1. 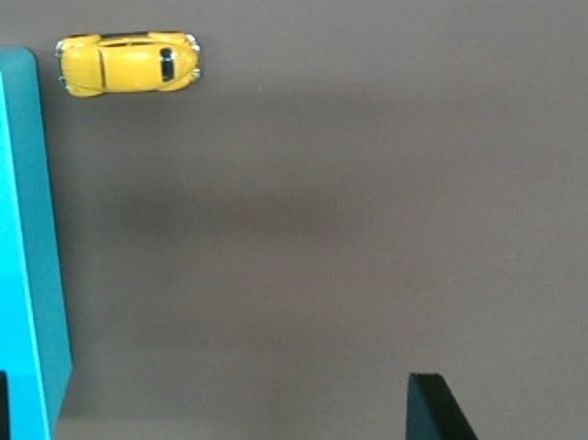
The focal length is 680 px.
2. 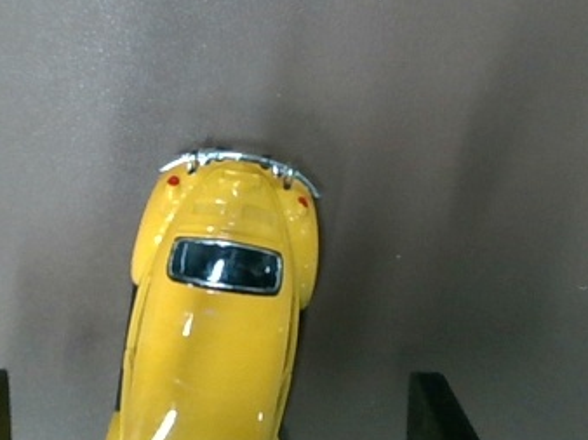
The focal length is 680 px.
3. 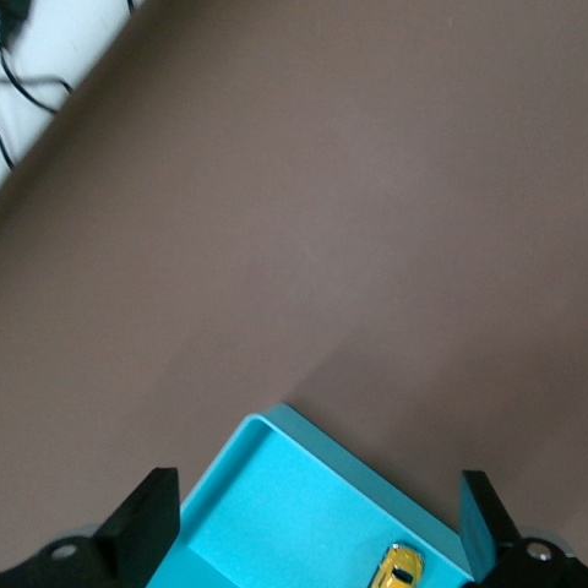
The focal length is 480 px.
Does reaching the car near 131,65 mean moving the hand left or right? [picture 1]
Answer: I'm going with left.
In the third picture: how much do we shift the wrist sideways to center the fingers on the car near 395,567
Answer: Just about 5.9cm right.
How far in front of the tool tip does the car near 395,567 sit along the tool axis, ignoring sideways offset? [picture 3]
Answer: 33.4cm or so.
